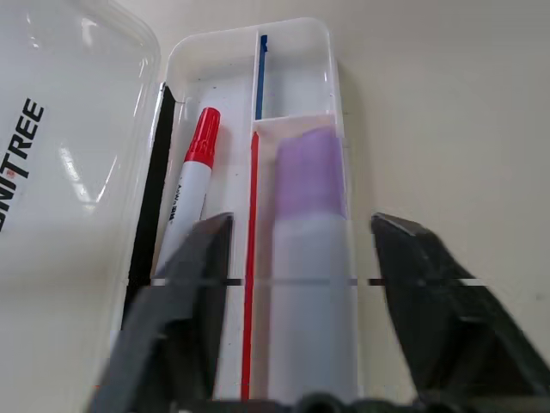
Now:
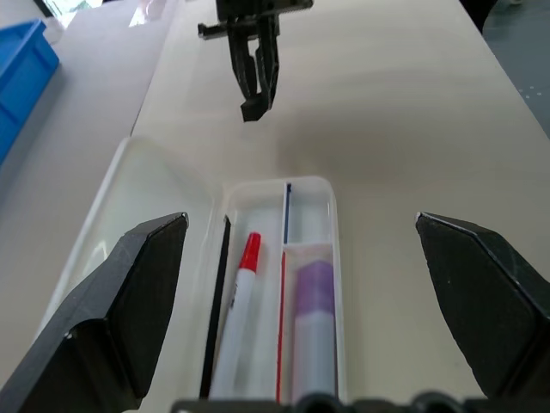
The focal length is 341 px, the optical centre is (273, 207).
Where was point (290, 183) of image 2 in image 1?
[265, 34]
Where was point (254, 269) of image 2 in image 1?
[209, 163]
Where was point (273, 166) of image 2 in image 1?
[241, 22]
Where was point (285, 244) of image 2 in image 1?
[258, 120]
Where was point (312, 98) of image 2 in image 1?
out of view
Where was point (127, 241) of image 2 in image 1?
on the gripper
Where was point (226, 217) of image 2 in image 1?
[166, 87]
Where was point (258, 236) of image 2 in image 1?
[215, 113]
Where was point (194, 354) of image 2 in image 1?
[110, 293]
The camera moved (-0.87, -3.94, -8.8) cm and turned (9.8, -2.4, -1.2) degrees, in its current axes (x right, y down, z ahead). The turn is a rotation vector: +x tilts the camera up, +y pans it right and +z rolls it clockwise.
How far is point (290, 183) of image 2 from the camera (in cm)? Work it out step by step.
Same point in image 1: (265, 34)
Lens distortion: small
Corrected for the turn = (265, 34) rotated by (-9.8, 2.4, 1.2) degrees = (282, 102)
Parallax in y = 102 - 183 = -81 px
Pixels from centre = 102 - 207 = -105 px
Depth = (focal length * move down - pixels from centre * move ahead) / parallax = (341 * (-3.94) - (-105) * (-8.8)) / (-81) = (-1343.54 - 924) / (-81) = -2267.54 / (-81) = 28.0 cm
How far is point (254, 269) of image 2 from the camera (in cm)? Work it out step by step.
Same point in image 1: (209, 163)
Lens distortion: small
Corrected for the turn = (209, 163) rotated by (-9.8, 2.4, 1.2) degrees = (224, 221)
Parallax in y = 221 - 269 = -48 px
Pixels from centre = 221 - 207 = 14 px
Depth = (focal length * move down - pixels from centre * move ahead) / parallax = (341 * (-3.94) - 14 * (-8.8)) / (-48) = (-1343.54 - (-123.2)) / (-48) = -1220.34 / (-48) = 25.4 cm
